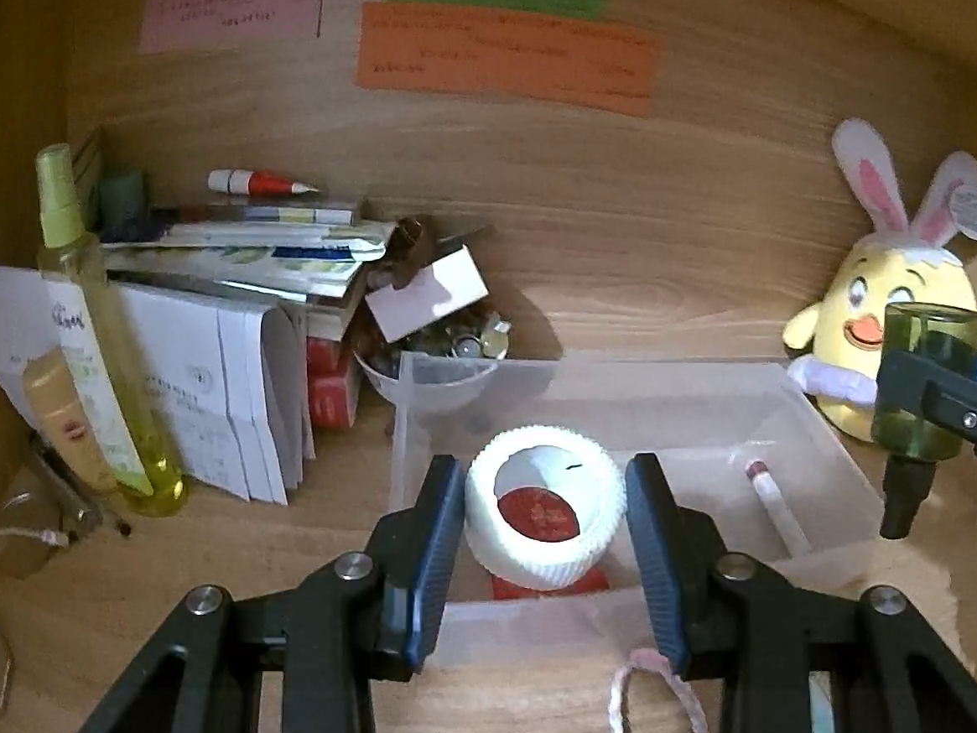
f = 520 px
Leaving out the nearer of the white tape roll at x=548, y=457 and the yellow-green bottle at x=129, y=442 to the camera, is the white tape roll the one left?

No

If you cut the photo in half but wanted to keep the yellow-green bottle at x=129, y=442, which half would you keep, right or left?

Left

Which way would a fan aimed from the yellow-green bottle at x=129, y=442 at the white tape roll push the air, right or left as seen by the camera?

Right

Raising the minimum range of a depth filter until one of the yellow-green bottle at x=129, y=442 or the white tape roll is dropped, which goes first?

The white tape roll

